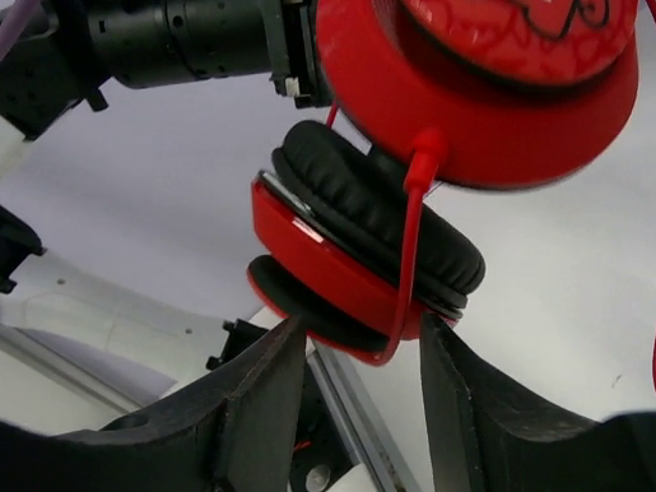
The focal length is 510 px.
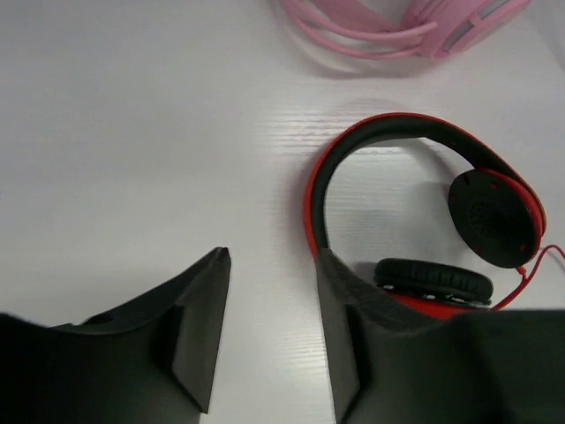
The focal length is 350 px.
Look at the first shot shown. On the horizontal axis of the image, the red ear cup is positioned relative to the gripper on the right.
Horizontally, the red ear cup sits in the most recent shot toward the right.
